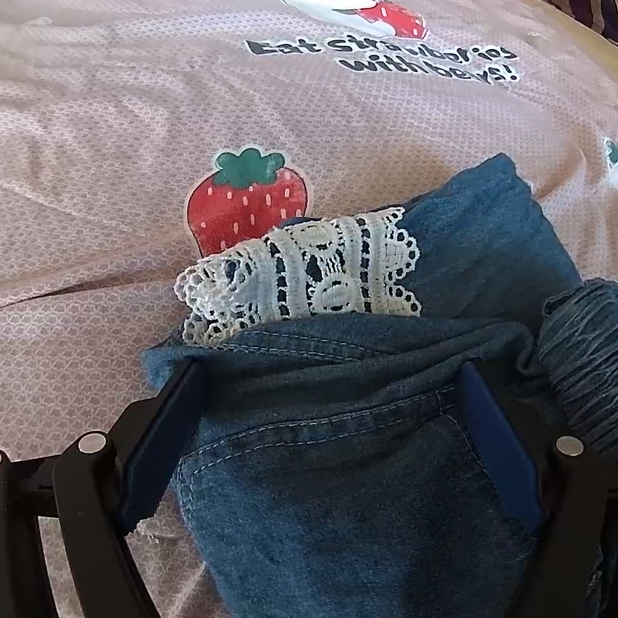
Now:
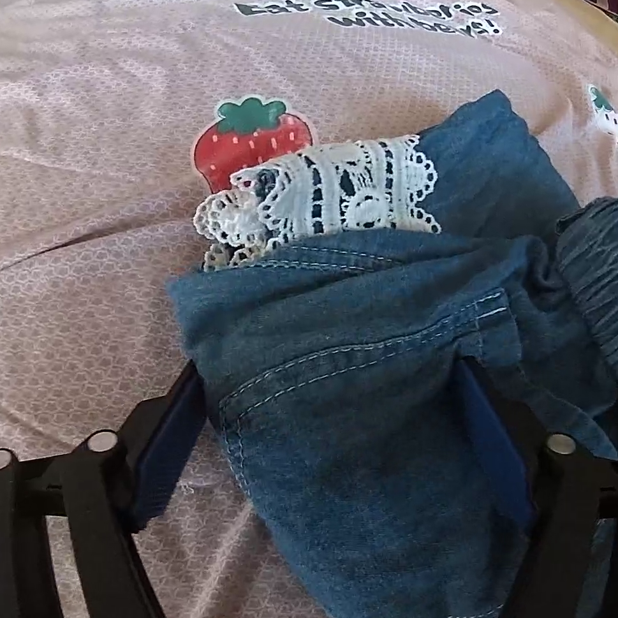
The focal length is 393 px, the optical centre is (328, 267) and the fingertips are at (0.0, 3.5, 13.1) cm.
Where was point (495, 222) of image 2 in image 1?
[483, 300]
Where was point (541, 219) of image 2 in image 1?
[535, 295]
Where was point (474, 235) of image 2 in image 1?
[455, 316]
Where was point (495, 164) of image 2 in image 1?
[490, 236]
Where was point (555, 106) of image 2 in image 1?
[567, 161]
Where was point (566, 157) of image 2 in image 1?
[573, 218]
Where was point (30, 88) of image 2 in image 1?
[36, 120]
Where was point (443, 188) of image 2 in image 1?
[430, 262]
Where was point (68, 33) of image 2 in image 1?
[78, 62]
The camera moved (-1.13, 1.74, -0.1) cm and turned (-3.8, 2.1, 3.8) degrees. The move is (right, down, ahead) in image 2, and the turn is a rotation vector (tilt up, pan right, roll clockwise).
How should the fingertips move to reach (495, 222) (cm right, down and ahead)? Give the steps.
Same point in image 1: (483, 300)
Lens distortion: too large to triangulate
Depth by eye ≈ 14.1 cm
Right of the camera ≈ 6.4 cm
Down from the camera ≈ -1.7 cm
From the fingertips = (right, down, depth) - fingertips = (6.4, -1.7, 14.1) - (0.0, 3.5, 13.1) = (6.4, -5.2, 1.0) cm
Is that point where the fingertips would close? no
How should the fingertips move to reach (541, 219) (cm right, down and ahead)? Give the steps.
Same point in image 1: (535, 295)
Lens distortion: too large to triangulate
Depth by eye ≈ 14.6 cm
Right of the camera ≈ 8.9 cm
Down from the camera ≈ -2.0 cm
From the fingertips = (right, down, depth) - fingertips = (8.9, -2.0, 14.6) - (0.0, 3.5, 13.1) = (8.9, -5.5, 1.5) cm
Is that point where the fingertips would close? no
